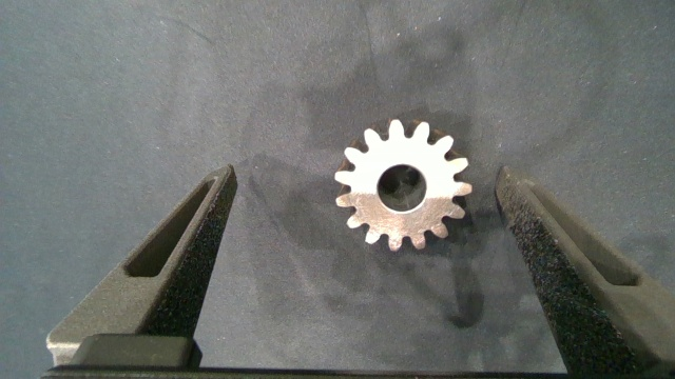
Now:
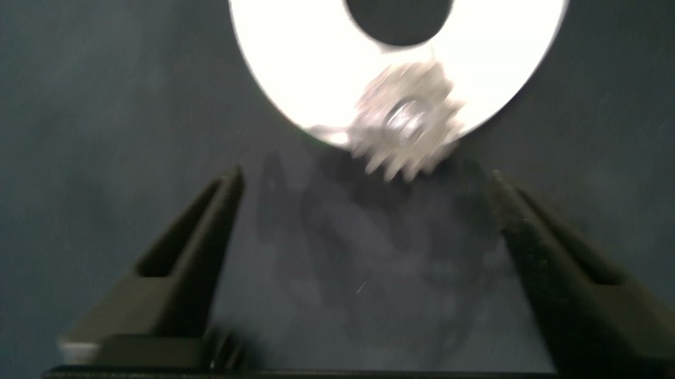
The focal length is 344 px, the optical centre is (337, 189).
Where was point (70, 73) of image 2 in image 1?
[514, 61]
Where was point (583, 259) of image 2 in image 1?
on the gripper
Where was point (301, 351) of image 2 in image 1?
out of view
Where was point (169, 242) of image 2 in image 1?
on the gripper
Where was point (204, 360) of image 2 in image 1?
on the gripper
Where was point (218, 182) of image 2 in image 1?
on the gripper
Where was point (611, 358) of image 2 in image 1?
on the gripper
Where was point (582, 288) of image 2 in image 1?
on the gripper
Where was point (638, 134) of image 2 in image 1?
out of view
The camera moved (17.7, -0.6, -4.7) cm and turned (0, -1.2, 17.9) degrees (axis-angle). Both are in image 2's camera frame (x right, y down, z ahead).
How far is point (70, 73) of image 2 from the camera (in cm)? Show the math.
Match in image 1: (514, 61)
Lens distortion: small
Corrected for the turn = (514, 61) rotated by (0, 1.2, -17.9) degrees = (474, 10)
Shift in x = 474 - 70 = 404 px
Pixels from centre = 474 - 337 = 137 px
Depth = (focal length × move right - pixels from centre × move ahead) / shift = (344 × 17.7 - 137 × (-4.7)) / 404 = (6088.8 - (-643.9)) / 404 = 6732.7 / 404 = 16.7 cm
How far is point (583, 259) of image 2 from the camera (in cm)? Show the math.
Match in image 1: it moves with the camera, so can't triangulate
Depth by eye ≈ 8.5 cm
